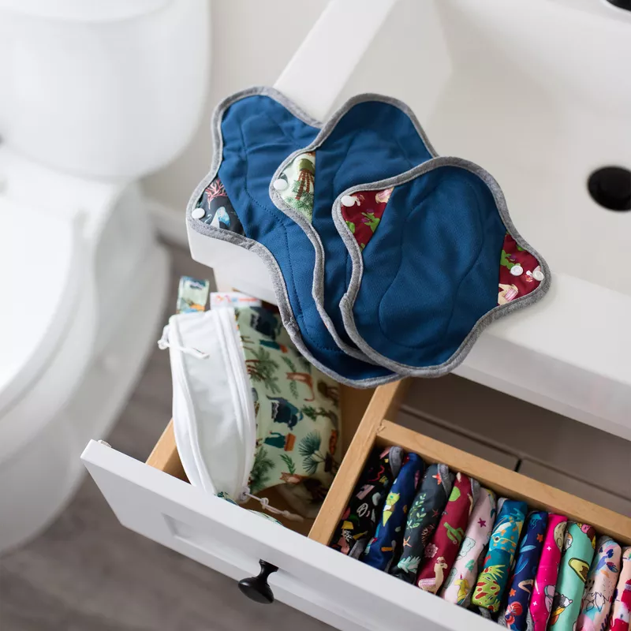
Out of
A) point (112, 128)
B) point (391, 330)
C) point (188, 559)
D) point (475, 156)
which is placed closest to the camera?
point (391, 330)

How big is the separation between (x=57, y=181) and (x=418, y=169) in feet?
1.99

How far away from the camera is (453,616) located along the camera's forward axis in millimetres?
511

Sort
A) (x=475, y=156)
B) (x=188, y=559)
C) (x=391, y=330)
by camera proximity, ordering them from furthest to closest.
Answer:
1. (x=188, y=559)
2. (x=475, y=156)
3. (x=391, y=330)

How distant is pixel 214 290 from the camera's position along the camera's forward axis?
1319 mm

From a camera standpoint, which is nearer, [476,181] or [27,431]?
[476,181]

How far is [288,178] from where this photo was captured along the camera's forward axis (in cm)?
61

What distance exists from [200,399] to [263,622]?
1.86ft

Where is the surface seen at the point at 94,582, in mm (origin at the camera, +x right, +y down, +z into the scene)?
(-357, 431, 1127)

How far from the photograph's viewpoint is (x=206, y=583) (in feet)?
3.69

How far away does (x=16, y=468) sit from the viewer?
3.41 ft

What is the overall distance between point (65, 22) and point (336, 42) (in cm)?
29

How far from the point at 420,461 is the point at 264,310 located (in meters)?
0.24

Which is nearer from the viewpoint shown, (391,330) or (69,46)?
(391,330)

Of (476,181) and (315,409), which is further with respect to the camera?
(315,409)

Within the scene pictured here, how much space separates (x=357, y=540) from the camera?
0.69 metres

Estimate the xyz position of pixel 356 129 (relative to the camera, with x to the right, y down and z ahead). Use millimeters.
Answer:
(38, -172, 646)

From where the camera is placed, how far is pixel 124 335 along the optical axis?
1280 millimetres

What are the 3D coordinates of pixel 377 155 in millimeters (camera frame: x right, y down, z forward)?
(56, -144, 630)

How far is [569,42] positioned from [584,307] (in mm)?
315

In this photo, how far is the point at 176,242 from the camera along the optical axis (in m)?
1.44

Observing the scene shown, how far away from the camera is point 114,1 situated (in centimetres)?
73

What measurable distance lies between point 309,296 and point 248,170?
0.15 m
